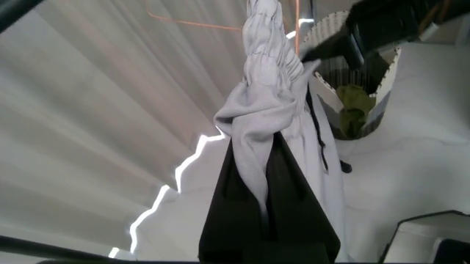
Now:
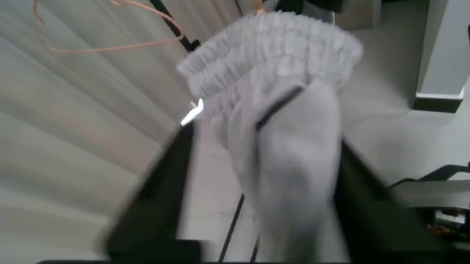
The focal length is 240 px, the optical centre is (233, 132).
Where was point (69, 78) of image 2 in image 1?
[144, 40]
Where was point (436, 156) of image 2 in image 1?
out of view
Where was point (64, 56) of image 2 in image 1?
[144, 19]
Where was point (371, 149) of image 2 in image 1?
[417, 171]
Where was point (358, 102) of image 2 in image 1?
[416, 121]
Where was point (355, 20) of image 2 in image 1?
[436, 34]
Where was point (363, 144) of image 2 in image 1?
[410, 165]
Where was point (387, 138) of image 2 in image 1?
[438, 165]
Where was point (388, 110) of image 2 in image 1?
[447, 137]
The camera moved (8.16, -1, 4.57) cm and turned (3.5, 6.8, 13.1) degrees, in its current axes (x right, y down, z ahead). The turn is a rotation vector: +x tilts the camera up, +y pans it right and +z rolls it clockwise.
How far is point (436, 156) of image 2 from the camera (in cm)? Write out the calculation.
Same point in image 1: out of view, so can't triangulate
Estimated depth ≈ 93.3 cm
